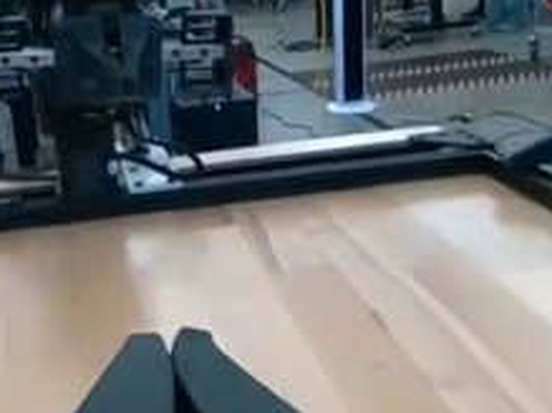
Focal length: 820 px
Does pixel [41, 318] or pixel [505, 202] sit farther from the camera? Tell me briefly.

Of the two, pixel [41, 318] and pixel [505, 202], the farther is pixel [505, 202].

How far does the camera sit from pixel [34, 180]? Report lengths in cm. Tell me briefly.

Looking through the camera, pixel [34, 180] is about 71.9 centimetres away.

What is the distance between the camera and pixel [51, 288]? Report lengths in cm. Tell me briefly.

From where the picture was taken, pixel [51, 288] is about 55.4 centimetres away.

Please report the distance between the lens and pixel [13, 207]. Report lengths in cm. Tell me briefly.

Pixel [13, 207] sits 67.0 centimetres from the camera.

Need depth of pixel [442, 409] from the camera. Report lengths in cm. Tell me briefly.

The range from the camera to pixel [442, 409] is 41.9 centimetres.

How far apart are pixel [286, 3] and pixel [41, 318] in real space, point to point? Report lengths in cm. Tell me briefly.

Straight-line distance, pixel [286, 3] to pixel [41, 318]: 419.9 centimetres.

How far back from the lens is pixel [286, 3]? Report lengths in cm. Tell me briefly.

The estimated depth of pixel [286, 3] from the camera is 454.6 centimetres.

